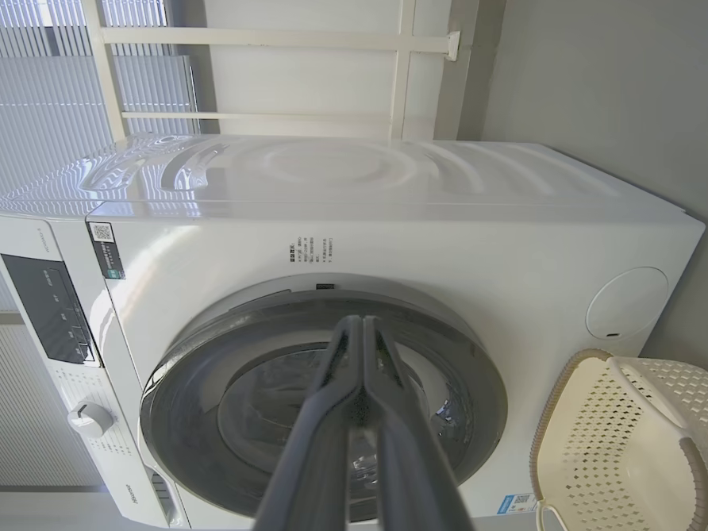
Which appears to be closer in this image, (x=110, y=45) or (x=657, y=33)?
(x=657, y=33)

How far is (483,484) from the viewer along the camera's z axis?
24.65 inches

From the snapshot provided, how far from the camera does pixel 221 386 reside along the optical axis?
459 millimetres

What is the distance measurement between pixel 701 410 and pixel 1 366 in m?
2.051

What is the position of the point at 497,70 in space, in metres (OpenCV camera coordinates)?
(0.363, -0.494, 0.977)

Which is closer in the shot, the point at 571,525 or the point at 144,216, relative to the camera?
the point at 144,216

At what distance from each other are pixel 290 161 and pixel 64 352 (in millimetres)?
372

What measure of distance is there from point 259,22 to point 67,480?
214.0 cm

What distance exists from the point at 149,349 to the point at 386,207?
32.2 cm

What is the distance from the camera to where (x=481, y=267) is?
418mm

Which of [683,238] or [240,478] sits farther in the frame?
[240,478]

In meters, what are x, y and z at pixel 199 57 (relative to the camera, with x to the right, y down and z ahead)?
(-0.420, -0.567, 1.043)

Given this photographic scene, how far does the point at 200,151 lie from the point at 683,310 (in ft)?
2.215

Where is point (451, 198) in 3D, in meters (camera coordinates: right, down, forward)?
(0.111, -0.075, 0.443)

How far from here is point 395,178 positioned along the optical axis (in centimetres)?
49.8

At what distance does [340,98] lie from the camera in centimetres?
109.1

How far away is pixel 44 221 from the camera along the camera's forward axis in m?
0.377

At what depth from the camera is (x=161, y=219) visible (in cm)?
37.9

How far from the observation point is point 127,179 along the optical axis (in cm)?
46.7

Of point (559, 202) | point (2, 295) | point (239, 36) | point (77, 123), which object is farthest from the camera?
point (2, 295)

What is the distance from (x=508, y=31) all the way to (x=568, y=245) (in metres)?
0.756

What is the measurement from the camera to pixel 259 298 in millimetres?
395

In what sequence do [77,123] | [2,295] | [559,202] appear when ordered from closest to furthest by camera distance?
1. [559,202]
2. [77,123]
3. [2,295]
